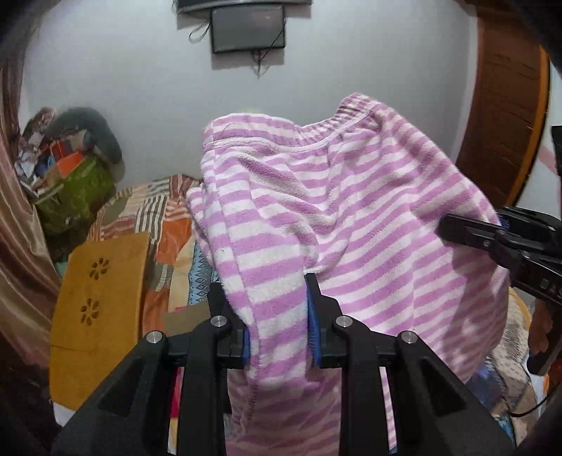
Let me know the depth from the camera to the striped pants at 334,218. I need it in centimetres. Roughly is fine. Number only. 14
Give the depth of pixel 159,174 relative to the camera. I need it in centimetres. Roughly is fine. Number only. 126
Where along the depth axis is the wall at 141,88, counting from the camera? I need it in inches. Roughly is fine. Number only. 34
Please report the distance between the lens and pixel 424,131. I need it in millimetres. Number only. 1501
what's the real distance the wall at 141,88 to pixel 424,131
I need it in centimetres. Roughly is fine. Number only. 220
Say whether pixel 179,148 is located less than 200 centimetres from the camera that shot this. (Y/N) Y.
